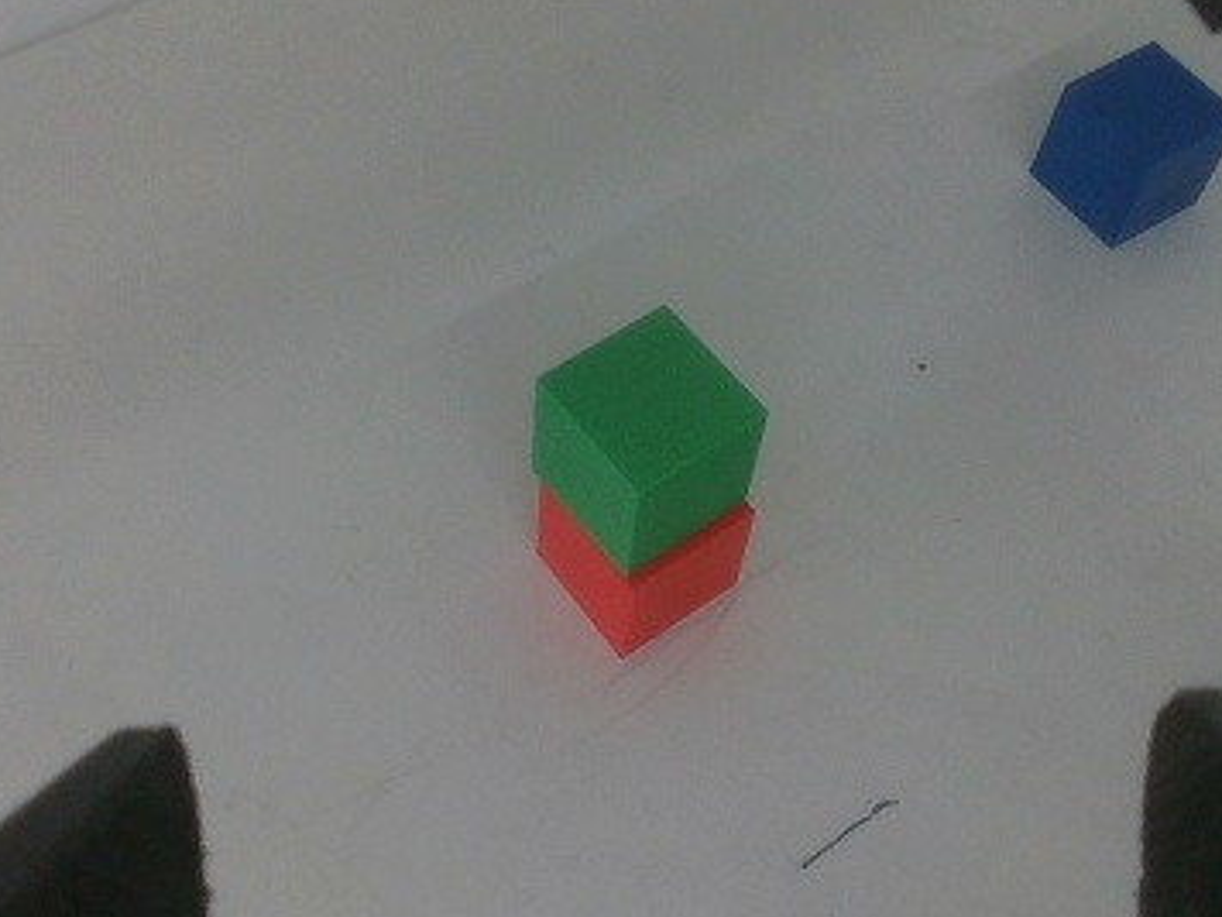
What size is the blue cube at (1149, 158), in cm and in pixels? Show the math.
Physical size ~ 7.2 cm
Endpoints: (1067, 91), (1197, 198)
Size in pixels = sqrt((1197 - 1067)**2 + (198 - 91)**2) = 168 px
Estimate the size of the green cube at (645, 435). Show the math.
Physical size ~ 6.8 cm
Endpoints: (563, 504), (727, 368)
Size in pixels = sqrt((727 - 563)**2 + (504 - 368)**2) = 213 px
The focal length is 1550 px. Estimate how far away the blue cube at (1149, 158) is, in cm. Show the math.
Distance from the camera = focal length * physical size / size in pixels = 1550 * 7.2 / 168 = 66.4 cm
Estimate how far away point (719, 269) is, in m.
0.630
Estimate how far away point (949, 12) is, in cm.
72.5
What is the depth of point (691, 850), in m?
0.491
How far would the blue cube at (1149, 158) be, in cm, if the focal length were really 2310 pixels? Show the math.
Distance from the camera = focal length * physical size / size in pixels = 2310 * 7.2 / 168 = 99.0 cm
